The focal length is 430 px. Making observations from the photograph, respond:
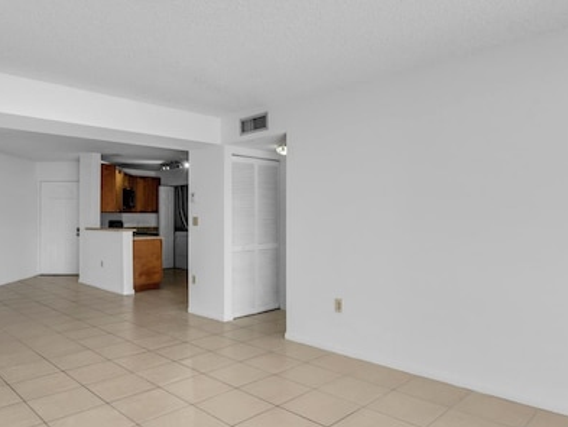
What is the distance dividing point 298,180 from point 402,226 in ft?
3.97

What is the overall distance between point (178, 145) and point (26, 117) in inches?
72.4

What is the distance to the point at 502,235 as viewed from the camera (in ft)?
10.5

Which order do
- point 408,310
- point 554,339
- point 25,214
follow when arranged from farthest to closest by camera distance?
point 25,214
point 408,310
point 554,339

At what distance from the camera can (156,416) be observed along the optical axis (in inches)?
105

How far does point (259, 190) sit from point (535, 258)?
327cm

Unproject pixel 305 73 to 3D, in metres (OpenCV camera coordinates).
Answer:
(0.16, -1.15, 3.61)

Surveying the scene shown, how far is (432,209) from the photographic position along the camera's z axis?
11.5 ft

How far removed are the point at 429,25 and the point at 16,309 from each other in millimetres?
5879

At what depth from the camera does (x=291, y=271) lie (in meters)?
4.48

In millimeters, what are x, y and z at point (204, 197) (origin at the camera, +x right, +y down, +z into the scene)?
(-1027, -199, 5380)

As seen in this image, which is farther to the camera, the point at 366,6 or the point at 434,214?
the point at 434,214

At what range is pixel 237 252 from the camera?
528cm

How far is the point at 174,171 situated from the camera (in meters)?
10.0

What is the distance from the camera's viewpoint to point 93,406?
2.78 m

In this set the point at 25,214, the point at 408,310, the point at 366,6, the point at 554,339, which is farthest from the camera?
the point at 25,214

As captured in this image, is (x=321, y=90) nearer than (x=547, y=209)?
No

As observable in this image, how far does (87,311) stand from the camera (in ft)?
18.1

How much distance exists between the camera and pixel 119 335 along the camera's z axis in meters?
4.52

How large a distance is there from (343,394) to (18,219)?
730 centimetres

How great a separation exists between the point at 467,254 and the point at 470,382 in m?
0.95

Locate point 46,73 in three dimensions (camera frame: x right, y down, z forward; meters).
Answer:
(-1.93, -1.14, 3.34)

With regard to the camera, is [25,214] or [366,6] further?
[25,214]
